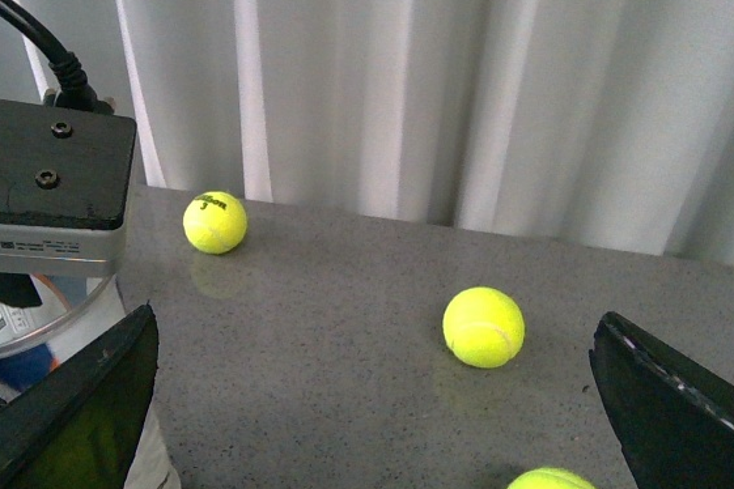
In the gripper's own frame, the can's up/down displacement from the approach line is 7cm down.
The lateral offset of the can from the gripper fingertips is 13cm left.
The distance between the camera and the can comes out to 20cm.
